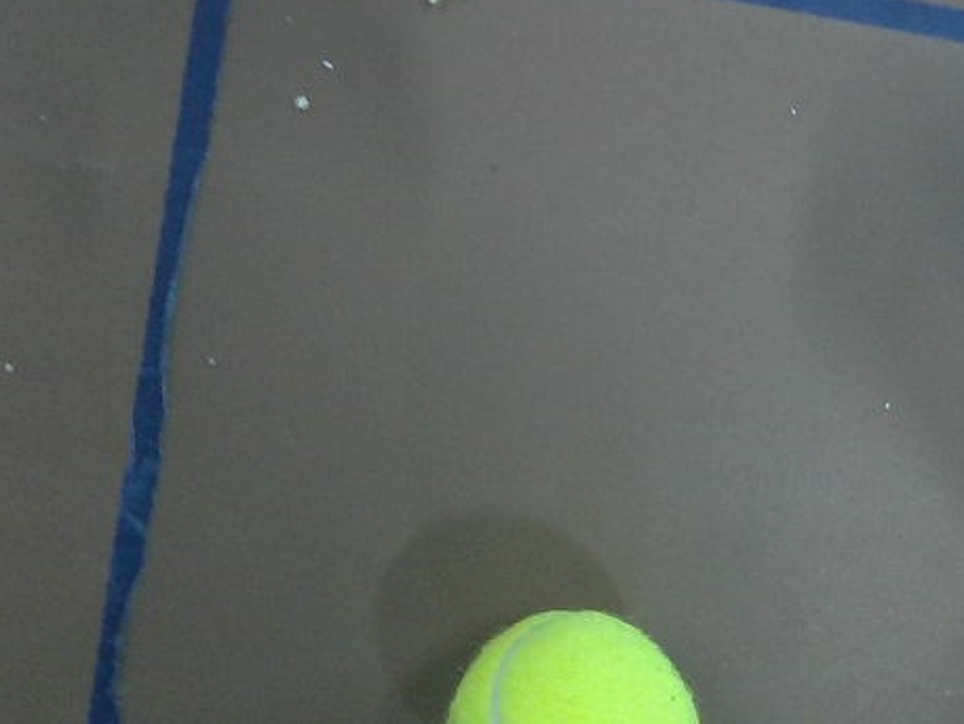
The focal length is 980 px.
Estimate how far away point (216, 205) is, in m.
0.278
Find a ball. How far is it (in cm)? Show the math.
Location: (640, 682)
Edge pixels: (471, 667), (671, 667)
Apparent size = 671 − 471 = 200 px
Actual size ≈ 5.6 cm
Depth = focal length × actual size / apparent size = 980 × 5.6 / 200 = 27.4 cm
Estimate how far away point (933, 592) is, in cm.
31.1
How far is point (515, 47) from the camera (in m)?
0.284
